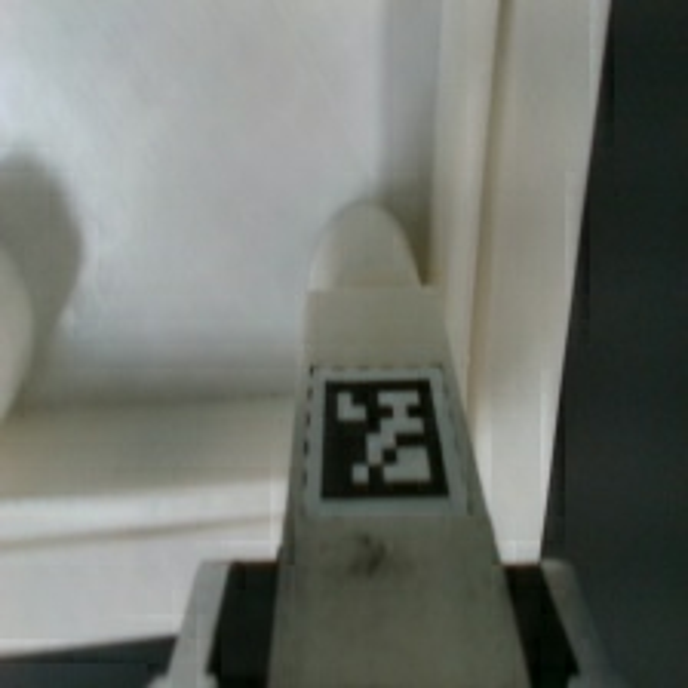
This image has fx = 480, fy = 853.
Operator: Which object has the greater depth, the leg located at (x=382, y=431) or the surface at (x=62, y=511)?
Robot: surface at (x=62, y=511)
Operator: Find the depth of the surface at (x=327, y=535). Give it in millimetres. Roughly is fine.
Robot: 68
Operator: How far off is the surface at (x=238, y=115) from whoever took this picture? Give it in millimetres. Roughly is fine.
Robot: 129
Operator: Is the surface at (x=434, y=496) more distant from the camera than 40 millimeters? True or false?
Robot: True.
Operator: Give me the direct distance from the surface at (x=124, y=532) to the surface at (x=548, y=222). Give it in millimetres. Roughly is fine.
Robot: 120
